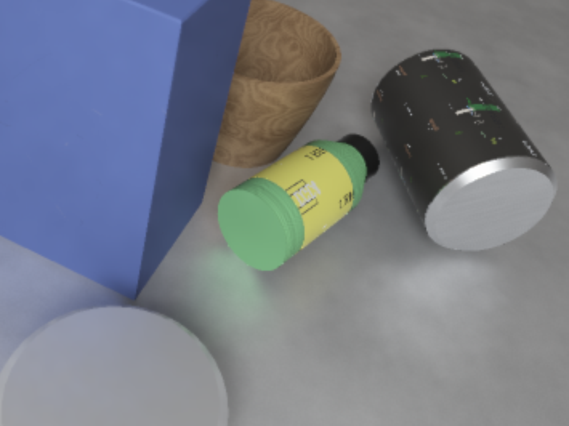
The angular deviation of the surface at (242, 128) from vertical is 12 degrees.
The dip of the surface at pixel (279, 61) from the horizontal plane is 78 degrees.
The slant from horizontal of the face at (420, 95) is 48 degrees.
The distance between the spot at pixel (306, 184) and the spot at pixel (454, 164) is 8.1cm.
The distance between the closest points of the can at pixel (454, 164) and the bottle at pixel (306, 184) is 1.4cm.
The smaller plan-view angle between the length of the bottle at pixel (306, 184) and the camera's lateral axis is 50 degrees.
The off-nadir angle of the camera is 47 degrees.
